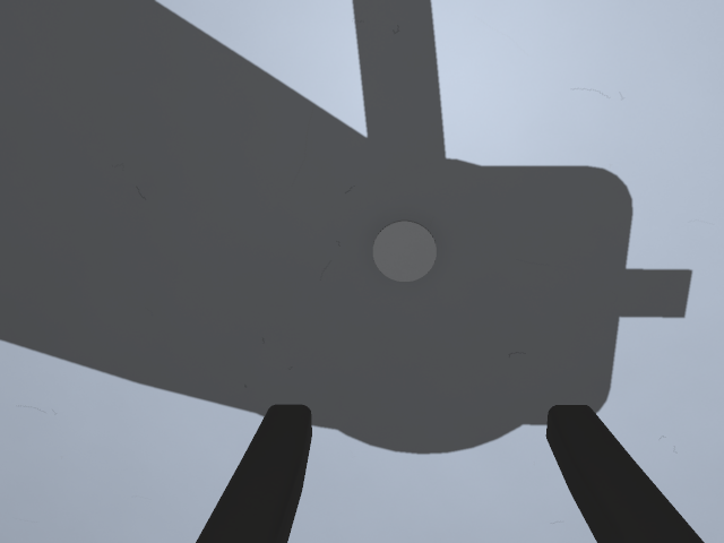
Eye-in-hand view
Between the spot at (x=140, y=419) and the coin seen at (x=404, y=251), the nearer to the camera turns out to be the coin seen at (x=404, y=251).
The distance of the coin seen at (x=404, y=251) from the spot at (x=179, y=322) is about 10 centimeters.
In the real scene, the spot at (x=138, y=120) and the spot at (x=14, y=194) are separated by 6 centimeters, point to point.
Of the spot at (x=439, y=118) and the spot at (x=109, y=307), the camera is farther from the spot at (x=109, y=307).
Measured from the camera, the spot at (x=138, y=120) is 24 centimeters away.
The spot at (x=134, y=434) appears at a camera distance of 29 centimeters.
